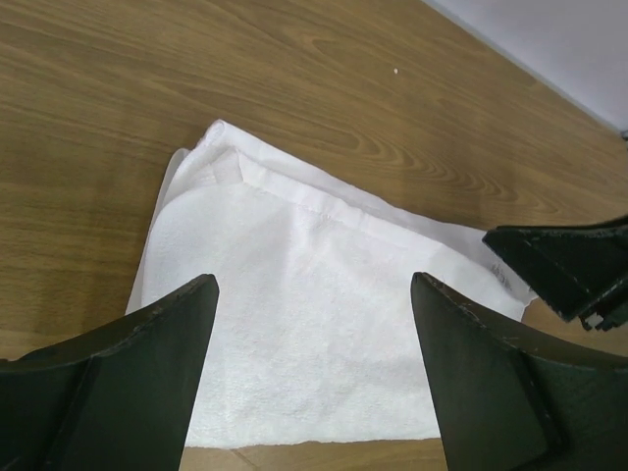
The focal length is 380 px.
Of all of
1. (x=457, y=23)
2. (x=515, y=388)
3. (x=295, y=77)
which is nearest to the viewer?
(x=515, y=388)

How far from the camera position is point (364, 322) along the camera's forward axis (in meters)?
0.28

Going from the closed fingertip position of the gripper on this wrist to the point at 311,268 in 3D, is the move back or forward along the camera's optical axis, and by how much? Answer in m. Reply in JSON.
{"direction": "forward", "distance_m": 0.116}

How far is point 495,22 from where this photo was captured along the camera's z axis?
453 millimetres

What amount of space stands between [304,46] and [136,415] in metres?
0.30

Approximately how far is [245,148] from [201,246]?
6.9 centimetres

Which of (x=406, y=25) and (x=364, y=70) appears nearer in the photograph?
(x=364, y=70)

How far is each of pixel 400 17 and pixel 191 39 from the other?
22.4cm

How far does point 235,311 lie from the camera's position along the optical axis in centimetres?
23.1

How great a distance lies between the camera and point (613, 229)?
0.25 metres

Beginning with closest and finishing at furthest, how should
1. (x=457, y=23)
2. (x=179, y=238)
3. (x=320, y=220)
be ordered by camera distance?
1. (x=179, y=238)
2. (x=320, y=220)
3. (x=457, y=23)

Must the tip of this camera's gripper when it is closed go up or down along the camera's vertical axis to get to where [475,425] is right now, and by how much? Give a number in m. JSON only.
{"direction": "down", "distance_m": 0.029}

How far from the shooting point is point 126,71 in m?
0.23

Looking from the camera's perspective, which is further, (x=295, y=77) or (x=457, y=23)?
(x=457, y=23)

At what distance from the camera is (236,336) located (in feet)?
0.75

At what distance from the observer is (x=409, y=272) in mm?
311

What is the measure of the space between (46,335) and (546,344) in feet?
0.73

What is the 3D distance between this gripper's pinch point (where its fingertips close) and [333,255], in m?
0.12

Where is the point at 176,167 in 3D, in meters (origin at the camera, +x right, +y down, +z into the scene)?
(-0.080, -0.038, 0.217)

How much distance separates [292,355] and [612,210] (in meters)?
0.60

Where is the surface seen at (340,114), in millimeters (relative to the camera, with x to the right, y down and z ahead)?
(19, -100, 319)

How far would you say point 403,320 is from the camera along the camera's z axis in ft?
0.99

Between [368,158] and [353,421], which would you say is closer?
[353,421]

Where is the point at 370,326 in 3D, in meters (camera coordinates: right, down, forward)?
(0.040, 0.069, 0.285)

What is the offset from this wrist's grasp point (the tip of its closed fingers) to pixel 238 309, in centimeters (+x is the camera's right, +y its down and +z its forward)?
(-4.6, 2.9, 8.4)

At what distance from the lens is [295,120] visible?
0.965 ft

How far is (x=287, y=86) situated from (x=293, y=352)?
196mm
